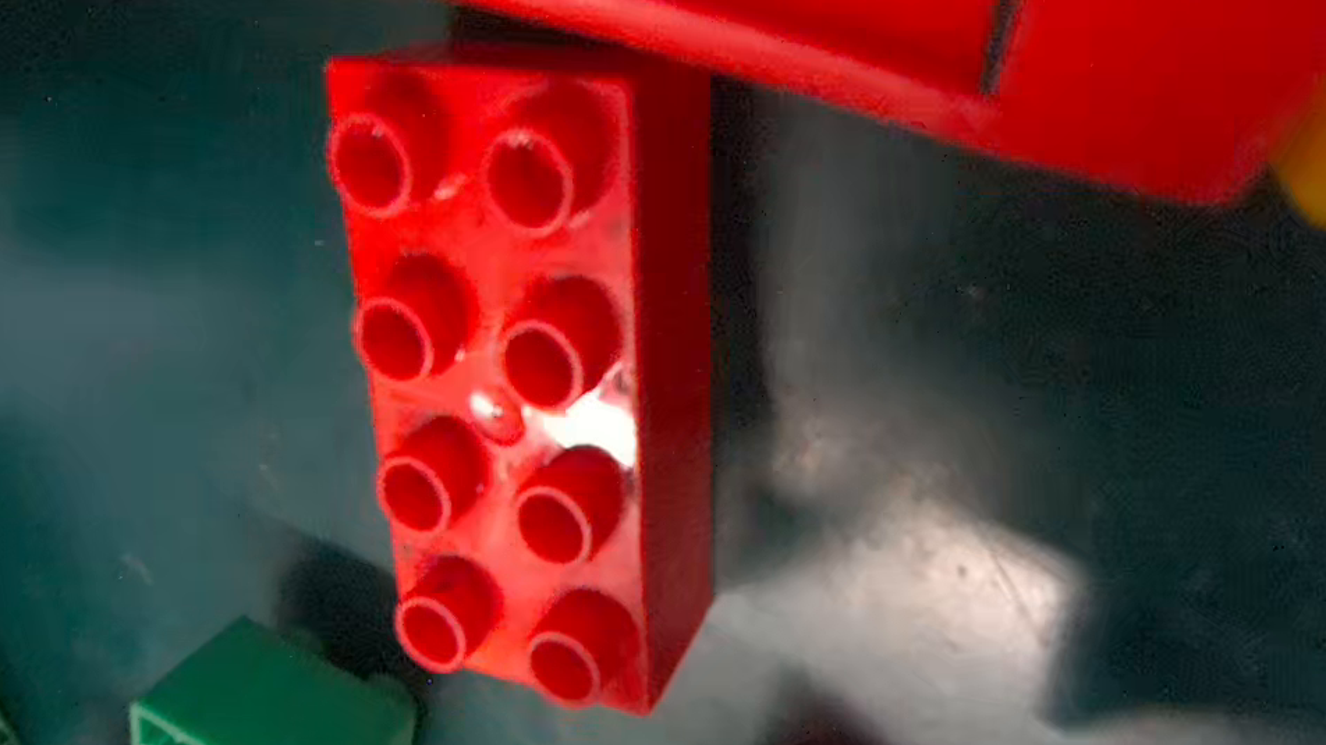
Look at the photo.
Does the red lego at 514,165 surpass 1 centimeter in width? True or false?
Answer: true
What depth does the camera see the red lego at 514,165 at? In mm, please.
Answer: The red lego at 514,165 sits about 80 millimeters away.
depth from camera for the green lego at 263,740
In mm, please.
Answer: About 126 millimeters.
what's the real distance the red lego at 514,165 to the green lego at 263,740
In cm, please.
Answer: Best guess: 9.0 centimeters.
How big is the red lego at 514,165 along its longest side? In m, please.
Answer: My estimate is 0.059 meters.
